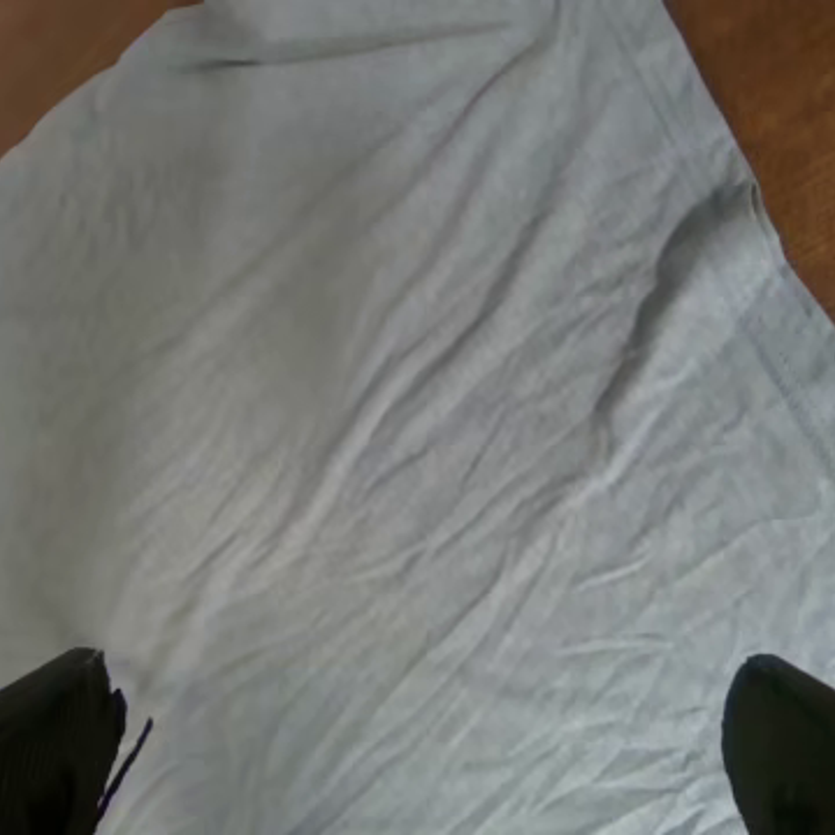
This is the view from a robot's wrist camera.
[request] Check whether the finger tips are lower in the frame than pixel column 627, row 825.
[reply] No.
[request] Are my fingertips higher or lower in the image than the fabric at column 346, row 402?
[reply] Lower.
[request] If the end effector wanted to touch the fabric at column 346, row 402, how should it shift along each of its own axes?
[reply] 0.037 m to the left, then 0.074 m down, then 0.261 m forward.
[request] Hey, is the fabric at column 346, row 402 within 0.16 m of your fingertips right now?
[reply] No.
